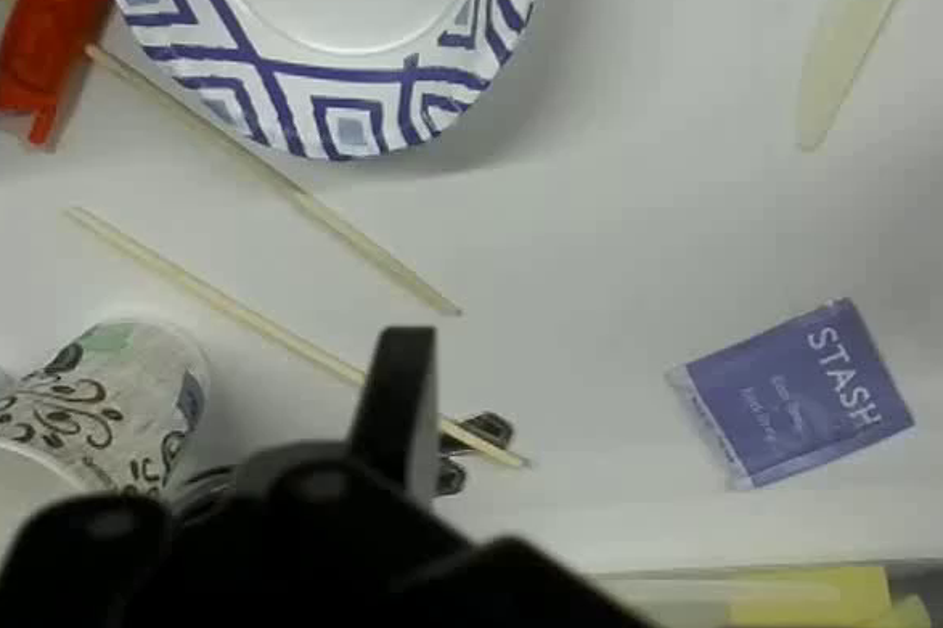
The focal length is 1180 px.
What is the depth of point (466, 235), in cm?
46.7
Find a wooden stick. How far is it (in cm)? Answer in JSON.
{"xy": [79, 216], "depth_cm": 49.1}
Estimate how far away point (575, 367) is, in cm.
48.6
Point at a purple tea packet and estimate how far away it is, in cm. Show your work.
Position in the image: (794, 400)
Edge pixels: (709, 434), (880, 361)
Span in pixels = √((880 − 709)² + (434 − 361)²) = 186 px
Real span ≈ 7.5 cm
Depth = focal length × real span / span in pixels = 1180 × 7.5 / 186 = 47.6 cm
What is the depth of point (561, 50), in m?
0.43
